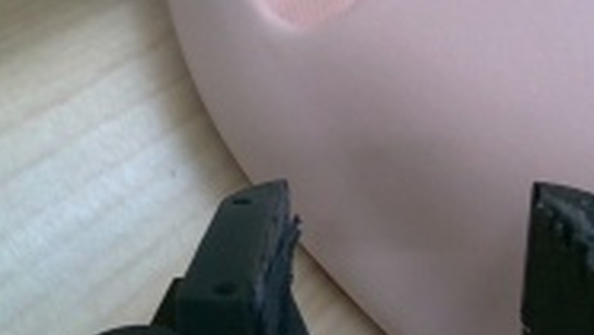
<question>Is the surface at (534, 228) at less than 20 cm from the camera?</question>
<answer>Yes</answer>
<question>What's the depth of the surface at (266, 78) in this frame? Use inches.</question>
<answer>About 5.6 in</answer>
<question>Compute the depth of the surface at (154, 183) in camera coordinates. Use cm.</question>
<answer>About 15.7 cm</answer>
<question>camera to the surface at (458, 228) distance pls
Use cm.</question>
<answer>About 11.9 cm</answer>
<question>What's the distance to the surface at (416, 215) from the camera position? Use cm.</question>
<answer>About 12.8 cm</answer>
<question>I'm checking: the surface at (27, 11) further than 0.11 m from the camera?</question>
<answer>Yes</answer>
